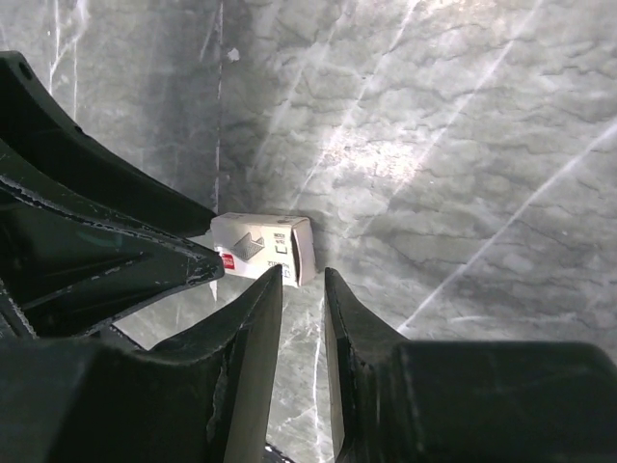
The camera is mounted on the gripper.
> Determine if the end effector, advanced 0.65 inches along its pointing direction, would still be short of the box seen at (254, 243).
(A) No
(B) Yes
B
